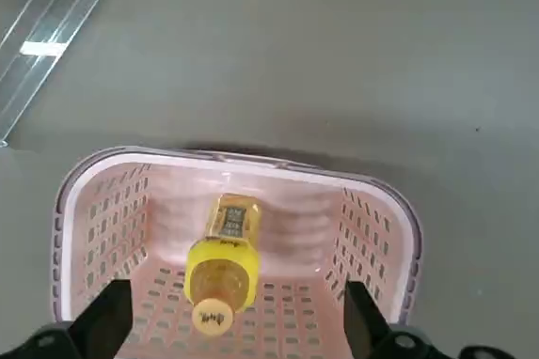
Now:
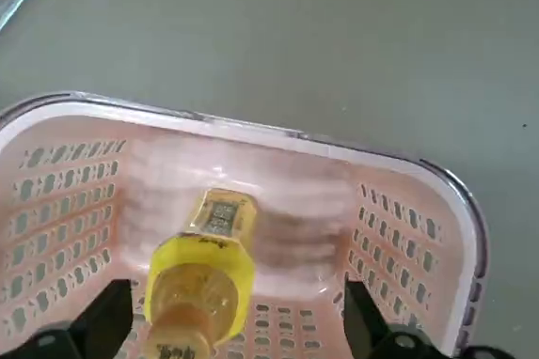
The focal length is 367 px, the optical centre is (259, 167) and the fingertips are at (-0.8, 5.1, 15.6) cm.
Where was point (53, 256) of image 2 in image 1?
[109, 255]
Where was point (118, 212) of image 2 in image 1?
[150, 216]
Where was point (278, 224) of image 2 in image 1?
[279, 218]
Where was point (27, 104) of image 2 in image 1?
[97, 156]
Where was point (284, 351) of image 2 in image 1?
[286, 317]
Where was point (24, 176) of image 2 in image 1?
[92, 202]
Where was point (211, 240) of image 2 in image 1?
[228, 241]
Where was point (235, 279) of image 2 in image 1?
[246, 268]
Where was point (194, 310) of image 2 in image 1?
[220, 291]
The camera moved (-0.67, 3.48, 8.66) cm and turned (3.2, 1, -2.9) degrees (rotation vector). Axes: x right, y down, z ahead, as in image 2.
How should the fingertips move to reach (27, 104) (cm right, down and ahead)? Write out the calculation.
Match in image 1: (97, 156)
Lens distortion: small
Without the rotation = (97, 156) rotated by (-3.2, -1, 2.9) degrees = (90, 168)
Parallax in y = 168 - 104 = 64 px
Pixels from centre = 168 - 167 = 1 px
Depth = (focal length * move down - pixels from centre * move ahead) / parallax = (367 * 3.48 - 1 * 8.66) / 64 = (1277.16 - 8.66) / 64 = 1268.5 / 64 = 19.8 cm
Right of the camera ~ -12.7 cm
Down from the camera ~ -3.5 cm
From the fingertips = (right, down, depth) - fingertips = (-12.7, -3.5, 19.8) - (-0.8, 5.1, 15.6) = (-11.9, -8.6, 4.2) cm
Is that point where the fingertips would close? no
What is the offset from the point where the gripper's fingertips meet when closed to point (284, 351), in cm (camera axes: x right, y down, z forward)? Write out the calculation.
Match in image 1: (286, 317)
Lens distortion: small
Without the rotation = (286, 317) rotated by (-3.2, -1, 2.9) degrees = (272, 342)
Parallax in x = 272 - 284 = -12 px
Pixels from centre = 272 - 259 = 13 px
Depth = (focal length * move right - pixels from centre * move ahead) / parallax = (367 * (-0.67) - 13 * 8.66) / (-12) = (-245.89 - 112.58) / (-12) = -358.47 / (-12) = 29.9 cm
Right of the camera = (x - centre x) * depth / focal length = (284 - 259) * 29.9 / 367 = 2.0 cm
Down from the camera = (y - centre y) * depth / focal length = (351 - 167) * 29.9 / 367 = 15.0 cm
From the fingertips = (right, down, depth) - fingertips = (2.0, 15.0, 29.9) - (-0.8, 5.1, 15.6) = (2.8, 9.9, 14.3) cm
Is that point where the fingertips would close? no
